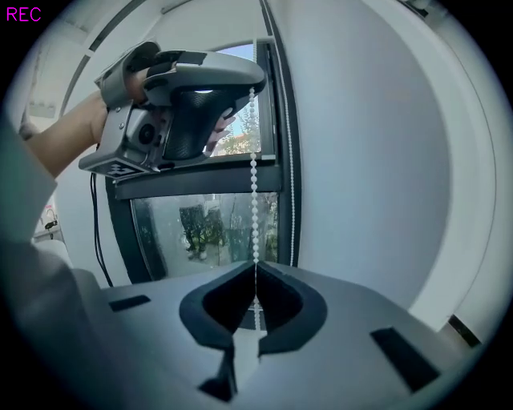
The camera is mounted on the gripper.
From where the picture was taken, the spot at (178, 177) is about 0.314 metres away.
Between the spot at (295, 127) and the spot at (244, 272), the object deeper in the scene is the spot at (295, 127).
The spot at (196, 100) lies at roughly 0.078 metres from the camera.
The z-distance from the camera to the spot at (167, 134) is 0.087 metres.
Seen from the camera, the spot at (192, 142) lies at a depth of 0.096 metres.
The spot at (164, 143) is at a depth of 0.089 metres.
